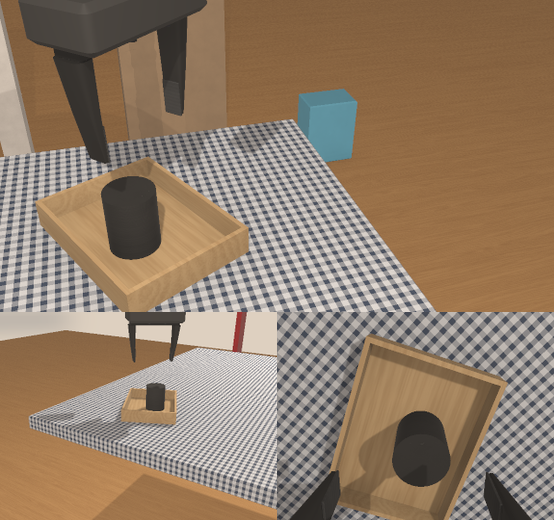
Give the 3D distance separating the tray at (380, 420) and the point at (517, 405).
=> about 12.1 cm
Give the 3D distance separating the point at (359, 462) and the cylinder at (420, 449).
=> about 8.7 cm
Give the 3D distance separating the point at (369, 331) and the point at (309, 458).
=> about 13.0 cm
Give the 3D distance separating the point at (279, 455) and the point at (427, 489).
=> about 14.3 cm
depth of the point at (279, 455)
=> about 27.9 cm
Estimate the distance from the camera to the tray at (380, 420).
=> about 26.4 cm
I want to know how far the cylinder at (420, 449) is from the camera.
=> about 21.4 cm
